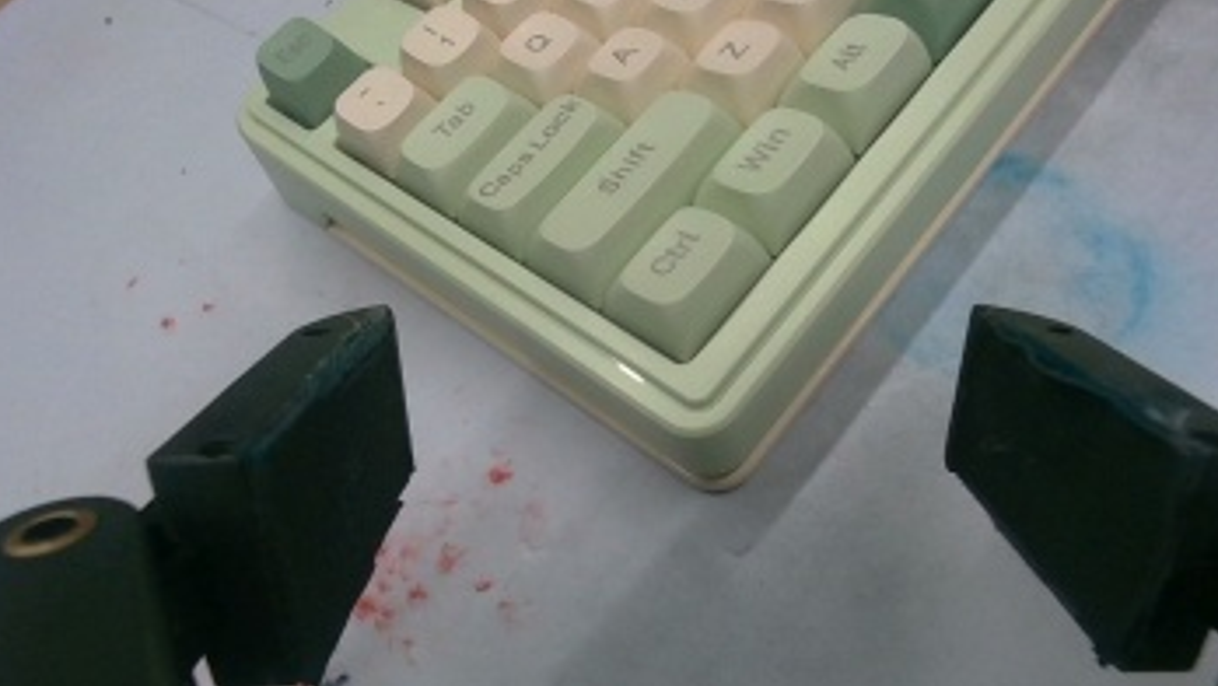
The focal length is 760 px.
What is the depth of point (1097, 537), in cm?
7.9
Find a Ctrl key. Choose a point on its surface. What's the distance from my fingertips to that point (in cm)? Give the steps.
Where the fingertips would meet: at (674, 370), depth ≈ 10.8 cm
Ctrl key: at (687, 281), depth ≈ 11.4 cm
Forward = object depth - fingertip depth = 11.4 - 10.8 = 0.6 cm
Right of the fingertips ≈ 0.2 cm
Down from the fingertips ≈ -1.4 cm
Distance = √(forward² + right² + down²) = √(0.6² + 0.2² + (-1.4)²) = 1.5 cm
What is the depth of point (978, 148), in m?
0.13
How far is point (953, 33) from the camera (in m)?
0.13
